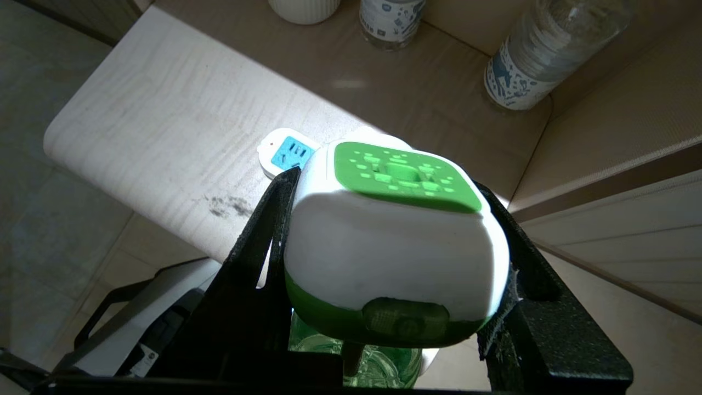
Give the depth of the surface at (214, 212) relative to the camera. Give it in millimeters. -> ~371 mm
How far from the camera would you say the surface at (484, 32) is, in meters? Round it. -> ~0.41 m
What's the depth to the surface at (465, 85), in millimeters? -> ~422 mm
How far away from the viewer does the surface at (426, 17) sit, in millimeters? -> ~434 mm
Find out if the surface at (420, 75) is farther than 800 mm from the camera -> No
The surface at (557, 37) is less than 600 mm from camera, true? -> Yes
